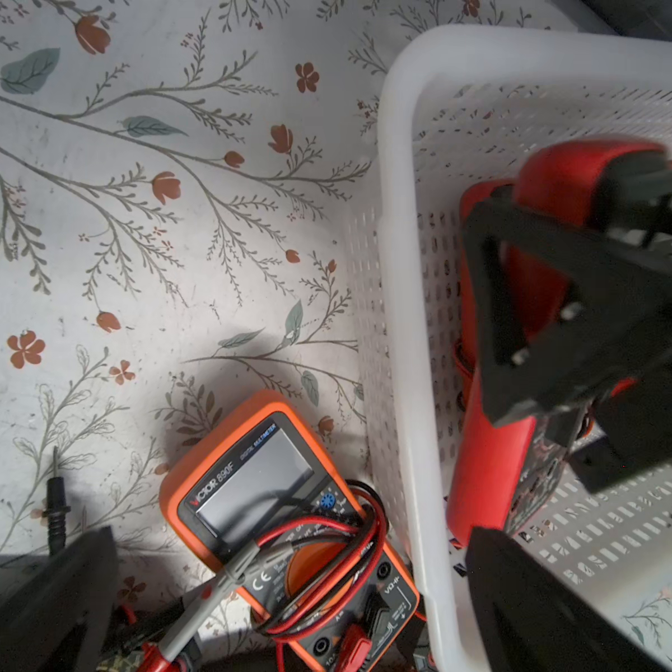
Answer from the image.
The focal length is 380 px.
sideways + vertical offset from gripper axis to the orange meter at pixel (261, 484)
0.5in to the left, 2.4in down
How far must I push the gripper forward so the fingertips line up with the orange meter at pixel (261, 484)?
3.0in
